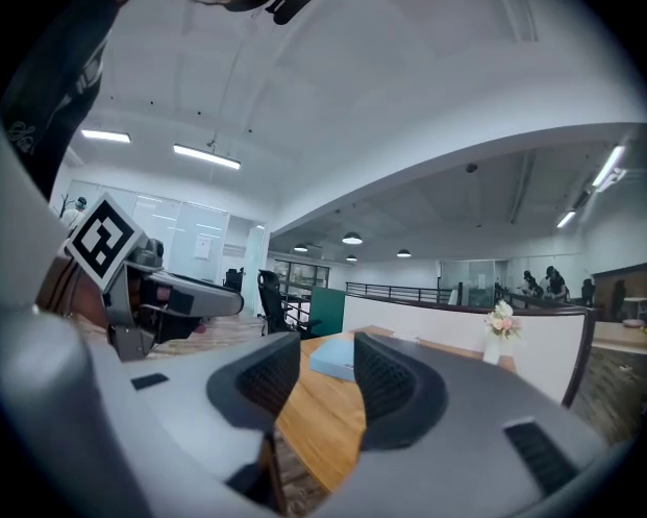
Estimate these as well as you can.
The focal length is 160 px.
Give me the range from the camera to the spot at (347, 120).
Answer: The depth is 201.3 cm.
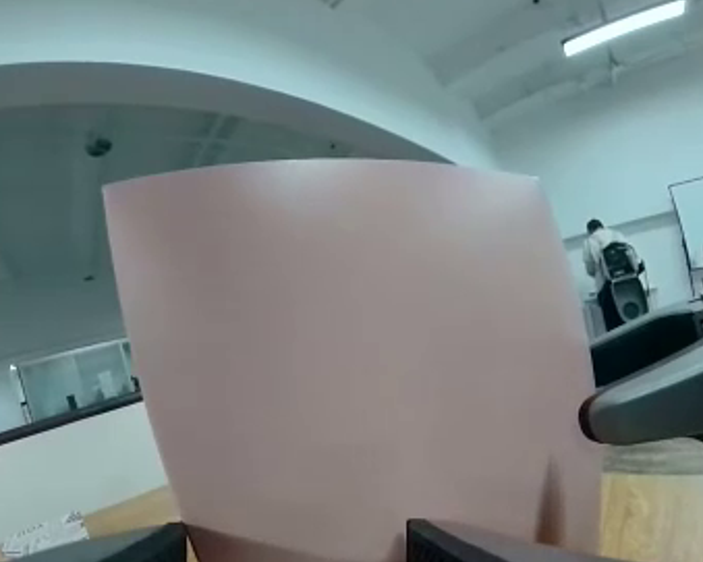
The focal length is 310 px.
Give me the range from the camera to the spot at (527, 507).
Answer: The depth is 10.2 cm.
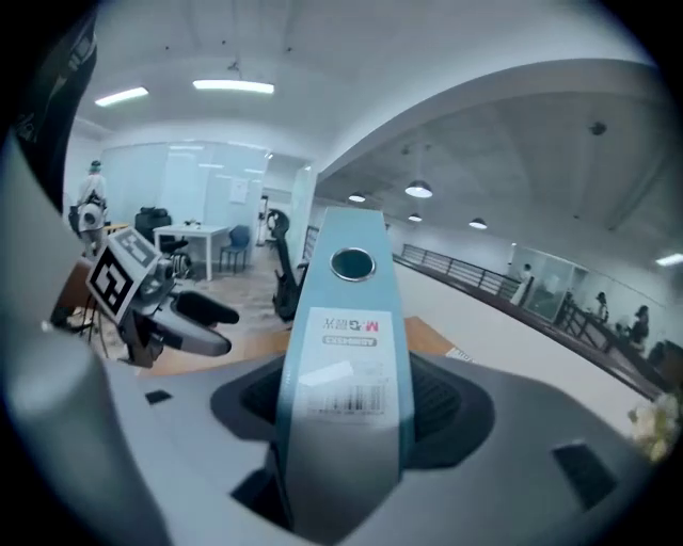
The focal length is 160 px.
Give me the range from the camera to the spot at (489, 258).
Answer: The depth is 432.6 cm.
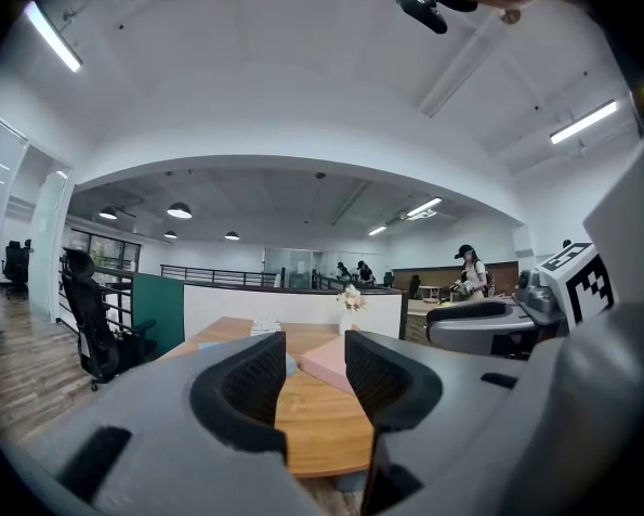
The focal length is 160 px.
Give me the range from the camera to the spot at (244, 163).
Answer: The depth is 134.7 cm.
